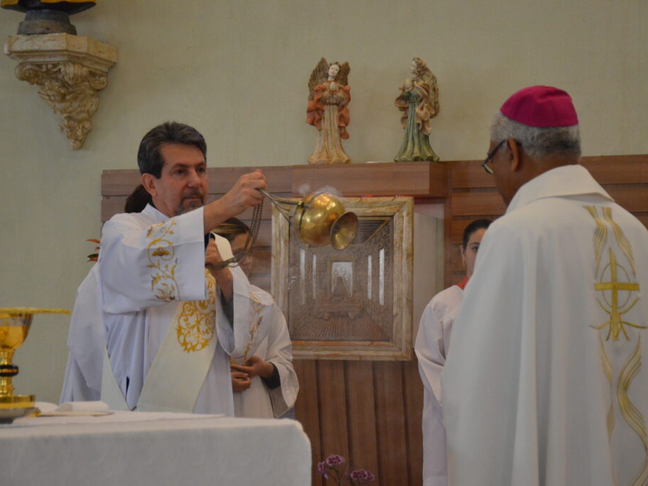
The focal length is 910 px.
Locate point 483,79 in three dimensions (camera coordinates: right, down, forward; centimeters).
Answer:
(93, -95, 530)

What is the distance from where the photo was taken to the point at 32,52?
18.2 feet

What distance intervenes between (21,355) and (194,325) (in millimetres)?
3382

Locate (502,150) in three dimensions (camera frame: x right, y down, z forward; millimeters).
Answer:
(484, -249, 2456)

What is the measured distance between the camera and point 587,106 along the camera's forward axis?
16.7ft

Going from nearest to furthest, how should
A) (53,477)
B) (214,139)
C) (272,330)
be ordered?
(53,477) → (272,330) → (214,139)

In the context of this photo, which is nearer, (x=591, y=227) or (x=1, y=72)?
(x=591, y=227)

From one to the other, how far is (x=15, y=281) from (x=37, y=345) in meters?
0.46

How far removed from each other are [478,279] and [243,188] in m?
0.80

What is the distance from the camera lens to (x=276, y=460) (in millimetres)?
1598

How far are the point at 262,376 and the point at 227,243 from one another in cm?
58

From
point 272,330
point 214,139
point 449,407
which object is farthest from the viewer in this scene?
point 214,139

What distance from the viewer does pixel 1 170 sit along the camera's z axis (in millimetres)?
6155

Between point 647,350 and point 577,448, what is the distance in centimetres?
32

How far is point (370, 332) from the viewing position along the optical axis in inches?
193

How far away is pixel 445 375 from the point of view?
2.31 metres

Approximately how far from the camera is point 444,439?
4365 millimetres

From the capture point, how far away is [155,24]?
5928mm

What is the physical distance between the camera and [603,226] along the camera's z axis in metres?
2.34

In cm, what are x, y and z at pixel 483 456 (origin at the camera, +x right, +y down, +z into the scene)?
(39, 53, 223)

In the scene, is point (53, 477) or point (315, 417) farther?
point (315, 417)

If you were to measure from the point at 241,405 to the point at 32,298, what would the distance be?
2979 mm

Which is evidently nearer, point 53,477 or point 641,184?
point 53,477
